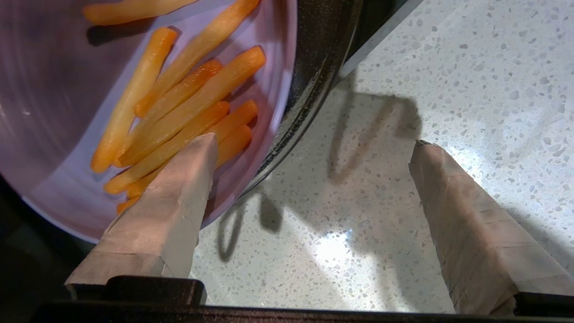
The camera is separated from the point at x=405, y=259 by 187 mm.
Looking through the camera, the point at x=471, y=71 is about 158 mm away.
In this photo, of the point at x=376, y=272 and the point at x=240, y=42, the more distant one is the point at x=376, y=272.
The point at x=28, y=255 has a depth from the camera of 193 mm.
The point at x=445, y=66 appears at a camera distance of 161 mm.
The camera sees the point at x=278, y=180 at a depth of 202 mm.
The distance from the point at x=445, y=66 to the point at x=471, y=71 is 14 mm.
